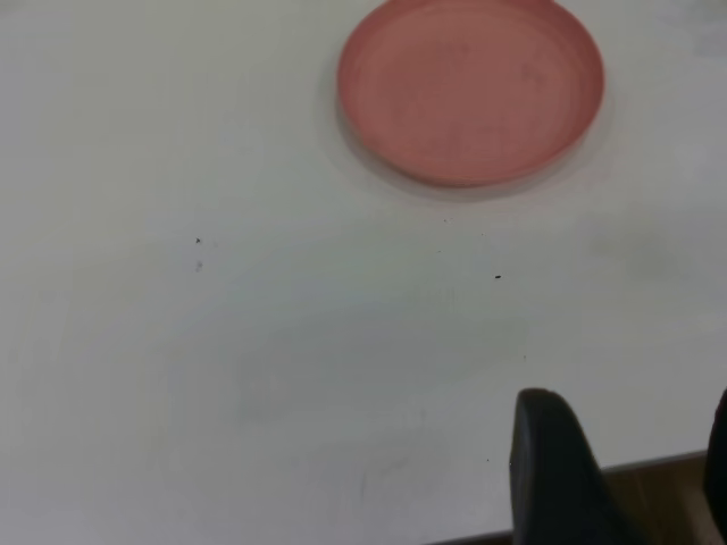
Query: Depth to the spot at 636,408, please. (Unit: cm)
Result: Around 43.1 centimeters.
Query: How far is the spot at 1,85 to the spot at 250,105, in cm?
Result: Around 20.9 centimeters.
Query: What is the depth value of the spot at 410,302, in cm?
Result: Around 47.0 centimeters.
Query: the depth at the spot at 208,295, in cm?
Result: Around 48.0 centimeters.
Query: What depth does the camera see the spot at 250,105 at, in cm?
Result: Around 55.3 centimeters.
